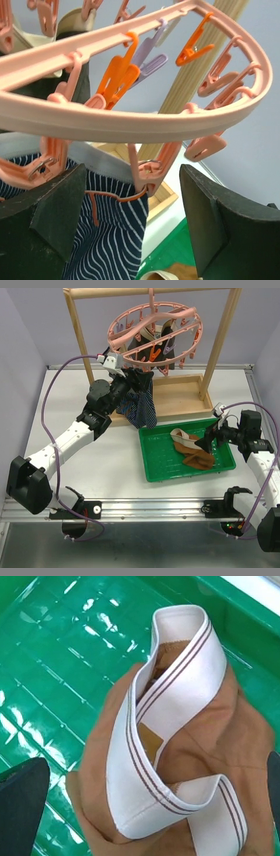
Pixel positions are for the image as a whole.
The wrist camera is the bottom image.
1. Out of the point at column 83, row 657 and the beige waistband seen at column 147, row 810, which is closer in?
The closer one is the beige waistband seen at column 147, row 810.
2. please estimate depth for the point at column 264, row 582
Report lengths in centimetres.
The depth is 30.1 cm.
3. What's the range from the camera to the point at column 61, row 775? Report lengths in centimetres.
I'd say 30.0 cm.
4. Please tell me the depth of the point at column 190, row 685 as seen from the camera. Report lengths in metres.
The camera is 0.243 m from the point at column 190, row 685.
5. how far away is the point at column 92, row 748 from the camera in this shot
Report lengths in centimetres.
About 24.0 cm.
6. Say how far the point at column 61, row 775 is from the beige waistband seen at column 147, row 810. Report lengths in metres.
Estimated: 0.132 m.
